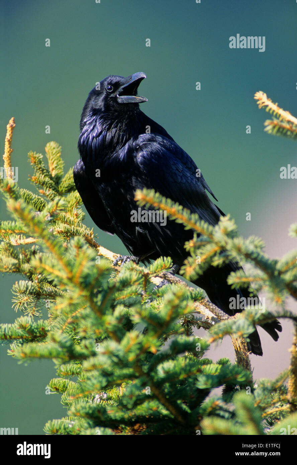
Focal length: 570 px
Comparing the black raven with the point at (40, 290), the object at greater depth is the black raven.
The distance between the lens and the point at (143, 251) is 96.5 cm.
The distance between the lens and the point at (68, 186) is 81.7 cm.
